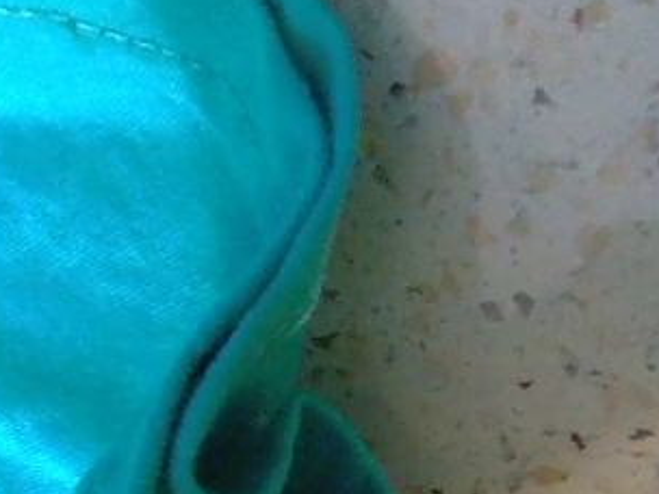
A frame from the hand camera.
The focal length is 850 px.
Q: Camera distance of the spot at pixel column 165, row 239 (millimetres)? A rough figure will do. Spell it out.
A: ninety-two millimetres
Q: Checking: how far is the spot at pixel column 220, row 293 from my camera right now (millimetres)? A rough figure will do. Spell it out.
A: ninety millimetres
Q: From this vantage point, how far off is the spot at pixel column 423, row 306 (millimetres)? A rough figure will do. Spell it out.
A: eighty-one millimetres
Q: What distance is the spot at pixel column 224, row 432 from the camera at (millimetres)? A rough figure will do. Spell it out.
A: eighty-six millimetres
